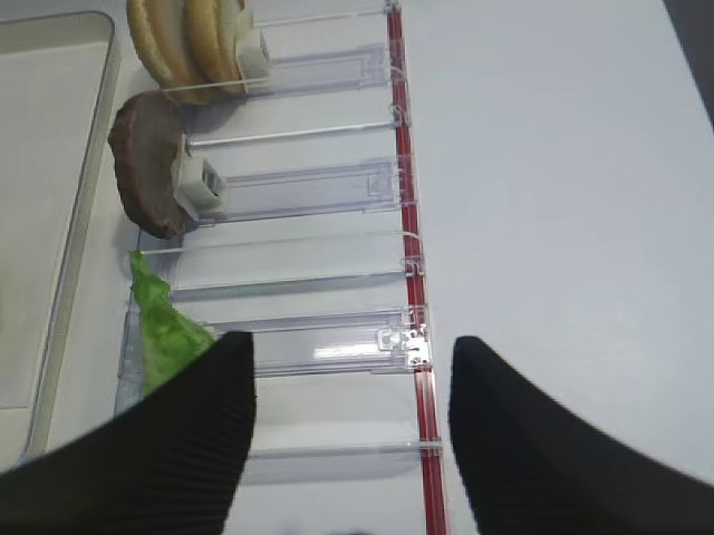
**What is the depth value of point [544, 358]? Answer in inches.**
12.4 in.

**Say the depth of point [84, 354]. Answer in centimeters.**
35.1 cm.

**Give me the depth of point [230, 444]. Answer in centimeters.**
10.0 cm.

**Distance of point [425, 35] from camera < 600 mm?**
Yes.

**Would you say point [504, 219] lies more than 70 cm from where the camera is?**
No.

